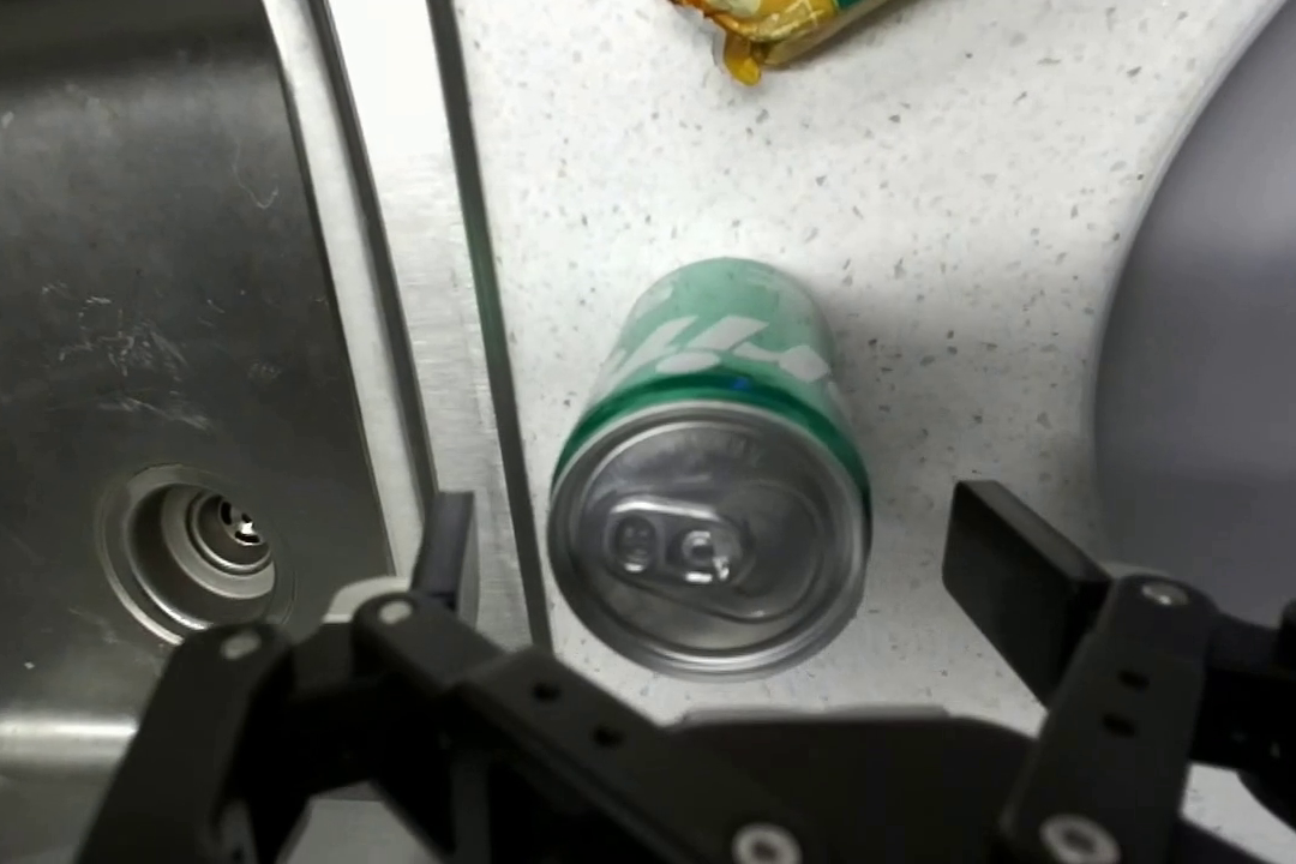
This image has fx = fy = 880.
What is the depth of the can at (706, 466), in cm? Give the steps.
Actual size ~ 5.1 cm
Opposite edges: (560, 453), (867, 482)
Size in pixels = sqrt((867 - 560)**2 + (482 - 453)**2) = 308 px
Distance from the camera = focal length * actual size / size in pixels = 880 * 5.1 / 308 = 14.6 cm
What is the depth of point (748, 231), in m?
0.227
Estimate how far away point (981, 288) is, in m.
0.222
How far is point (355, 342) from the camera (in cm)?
26.3
